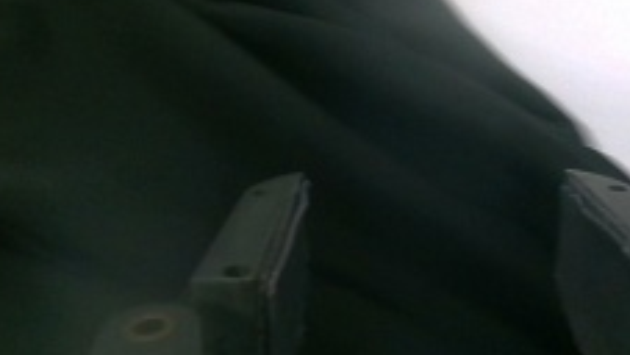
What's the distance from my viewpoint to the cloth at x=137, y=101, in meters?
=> Roughly 0.180 m.
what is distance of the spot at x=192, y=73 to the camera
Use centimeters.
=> Roughly 17.7 cm.
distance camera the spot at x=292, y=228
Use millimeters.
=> Roughly 86 mm.
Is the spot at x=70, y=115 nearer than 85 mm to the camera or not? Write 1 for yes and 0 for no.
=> 0
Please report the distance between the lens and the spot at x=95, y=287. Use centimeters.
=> Roughly 15.3 cm.
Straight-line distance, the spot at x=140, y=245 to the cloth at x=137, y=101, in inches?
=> Roughly 1.8 in.
